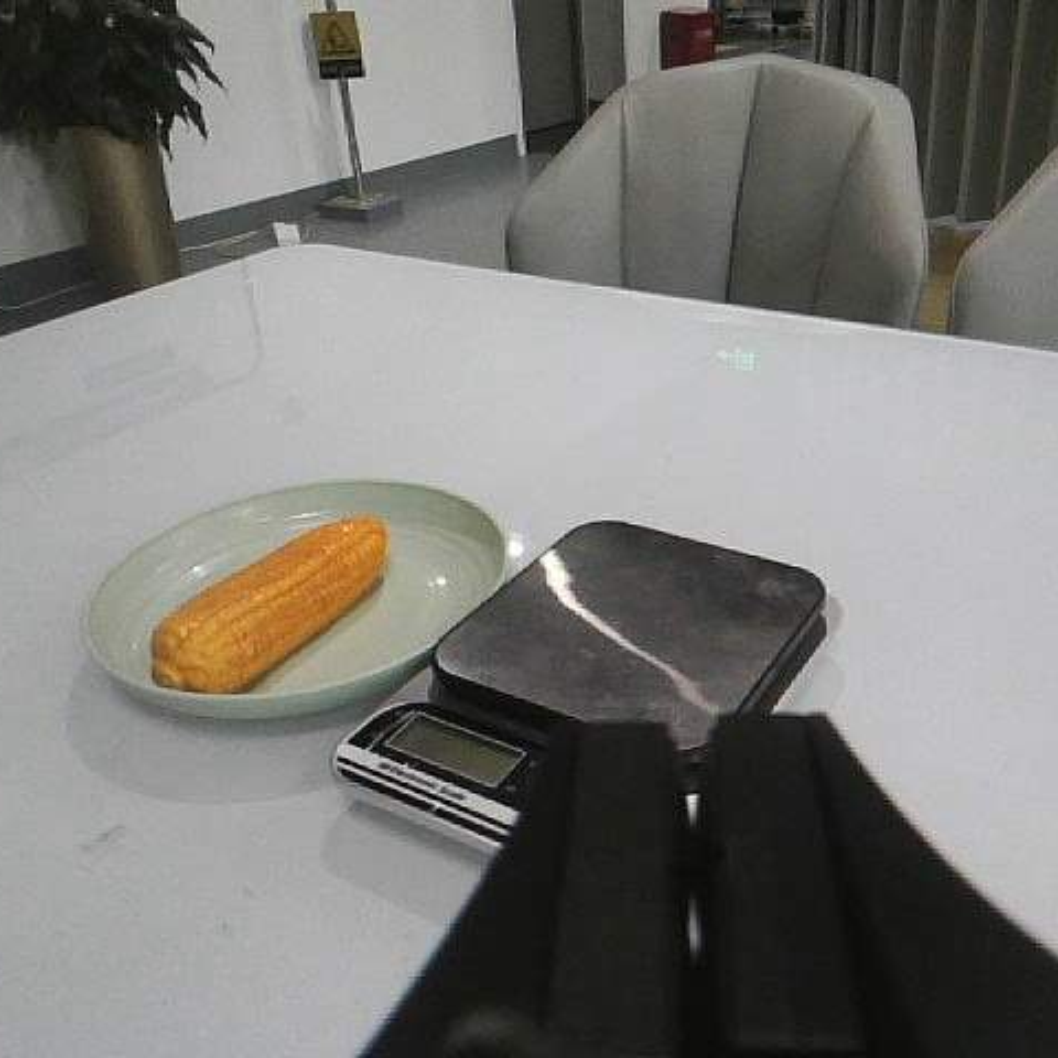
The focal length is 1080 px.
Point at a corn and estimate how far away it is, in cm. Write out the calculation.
Pixel: (258, 616)
Endpoints: (159, 684), (385, 526)
Span in pixels = sqrt((385 - 159)^2 + (684 - 526)^2) = 276 px
Physical span ≈ 13.1 cm
Depth = focal length * physical span / span in pixels = 1080 * 13.1 / 276 = 51.3 cm
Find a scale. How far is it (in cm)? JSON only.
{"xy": [635, 622], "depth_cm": 47.4}
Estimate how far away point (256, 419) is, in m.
0.777
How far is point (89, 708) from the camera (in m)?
0.492
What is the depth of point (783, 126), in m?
1.220
